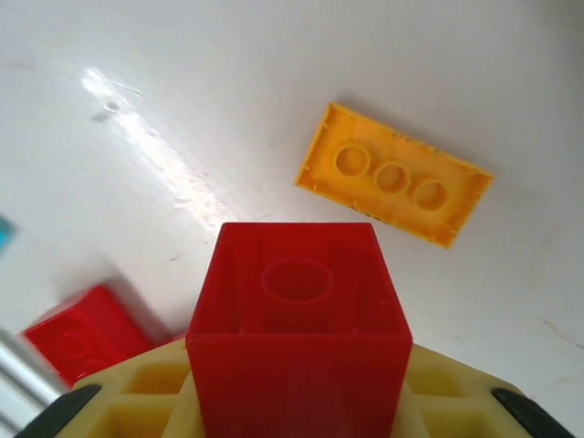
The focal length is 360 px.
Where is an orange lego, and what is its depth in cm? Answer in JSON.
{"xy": [380, 172], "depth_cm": 13.0}
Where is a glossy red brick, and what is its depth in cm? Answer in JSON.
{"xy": [276, 358], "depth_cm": 5.3}
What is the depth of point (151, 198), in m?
0.15
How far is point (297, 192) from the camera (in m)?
0.14
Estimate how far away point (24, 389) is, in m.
0.19
